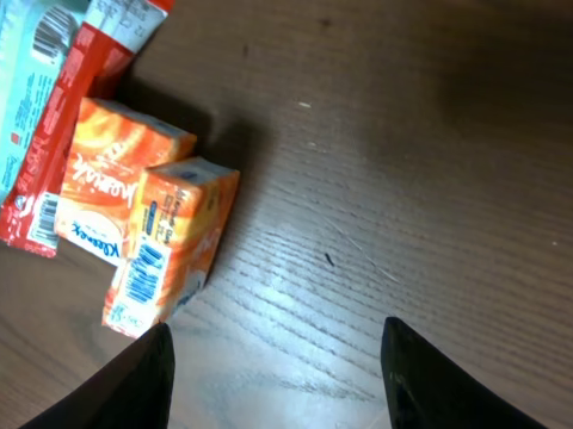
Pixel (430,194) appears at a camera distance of 0.17m.
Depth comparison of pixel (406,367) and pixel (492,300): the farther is pixel (492,300).
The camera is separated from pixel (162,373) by 0.09m.
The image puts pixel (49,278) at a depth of 0.24m.
